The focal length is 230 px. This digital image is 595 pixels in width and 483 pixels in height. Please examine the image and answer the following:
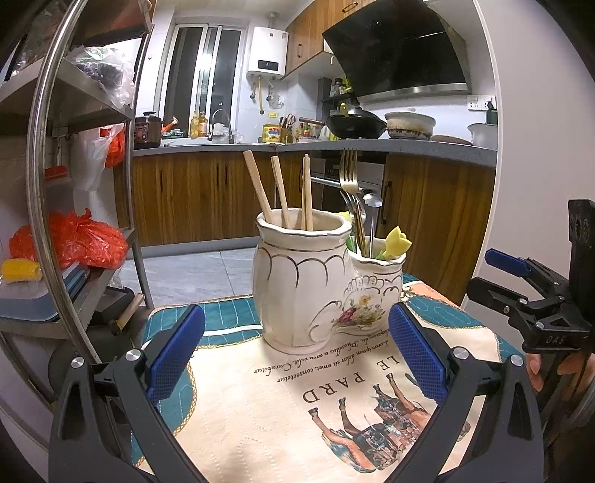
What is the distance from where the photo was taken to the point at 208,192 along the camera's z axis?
4.841ft

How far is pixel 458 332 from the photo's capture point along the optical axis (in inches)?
9.23

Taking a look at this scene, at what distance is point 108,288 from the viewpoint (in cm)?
66.2

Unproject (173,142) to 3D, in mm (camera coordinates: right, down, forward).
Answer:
(-1079, -897, 1668)

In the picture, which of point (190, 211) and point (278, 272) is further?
point (190, 211)

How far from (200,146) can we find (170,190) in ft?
1.170

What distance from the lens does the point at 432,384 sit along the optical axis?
0.060m

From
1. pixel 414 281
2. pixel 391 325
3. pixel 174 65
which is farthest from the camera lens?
pixel 174 65

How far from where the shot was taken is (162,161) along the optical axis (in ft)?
4.141

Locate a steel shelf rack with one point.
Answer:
(38, 185)

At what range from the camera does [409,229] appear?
2.100 ft

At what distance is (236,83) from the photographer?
5.756 feet

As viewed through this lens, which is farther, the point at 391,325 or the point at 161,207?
the point at 161,207

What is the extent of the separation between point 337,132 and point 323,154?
249 mm

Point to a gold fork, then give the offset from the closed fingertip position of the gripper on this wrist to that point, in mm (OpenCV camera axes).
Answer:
(350,178), offset (71, -118, 149)

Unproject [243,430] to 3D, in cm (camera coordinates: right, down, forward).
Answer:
(-4.0, 14.1, 12.7)

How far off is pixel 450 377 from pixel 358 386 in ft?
0.486

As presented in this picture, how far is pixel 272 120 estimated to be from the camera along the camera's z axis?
1802 millimetres

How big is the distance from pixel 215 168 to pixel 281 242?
57.62 inches

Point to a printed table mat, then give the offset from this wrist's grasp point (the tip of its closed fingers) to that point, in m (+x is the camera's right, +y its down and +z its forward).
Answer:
[298,401], offset (0.003, 0.099, 0.029)

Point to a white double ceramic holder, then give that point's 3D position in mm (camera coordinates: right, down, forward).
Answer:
[305,286], at (8, 33, 177)
